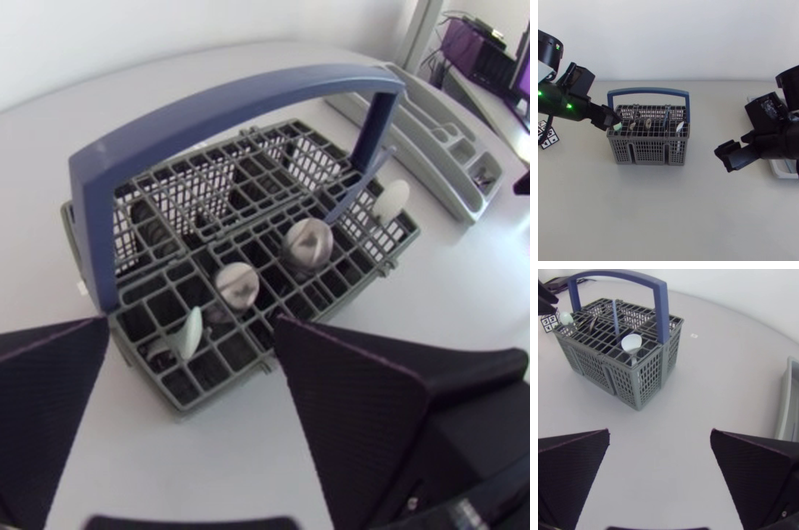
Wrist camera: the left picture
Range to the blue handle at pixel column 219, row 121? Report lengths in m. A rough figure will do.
0.11
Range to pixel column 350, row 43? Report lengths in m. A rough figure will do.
0.93
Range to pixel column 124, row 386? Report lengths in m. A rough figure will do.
0.24
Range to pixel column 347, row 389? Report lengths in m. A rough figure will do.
0.07
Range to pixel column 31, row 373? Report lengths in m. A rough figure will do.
0.05
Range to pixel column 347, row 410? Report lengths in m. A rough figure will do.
0.07
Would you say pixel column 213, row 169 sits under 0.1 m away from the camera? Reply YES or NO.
NO.
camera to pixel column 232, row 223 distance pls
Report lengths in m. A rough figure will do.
0.20
